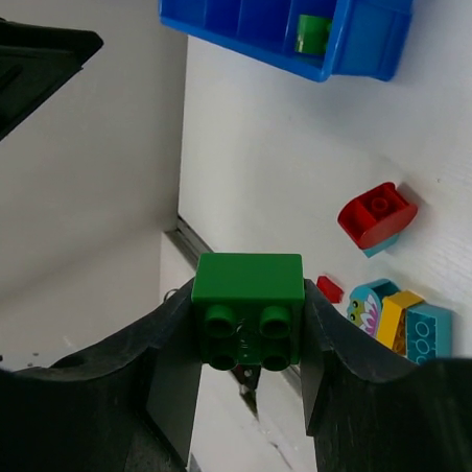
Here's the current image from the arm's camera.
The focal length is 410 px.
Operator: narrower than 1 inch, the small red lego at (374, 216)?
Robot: nope
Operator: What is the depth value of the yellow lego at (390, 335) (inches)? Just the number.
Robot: 14.6
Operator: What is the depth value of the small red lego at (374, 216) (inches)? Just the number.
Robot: 13.8
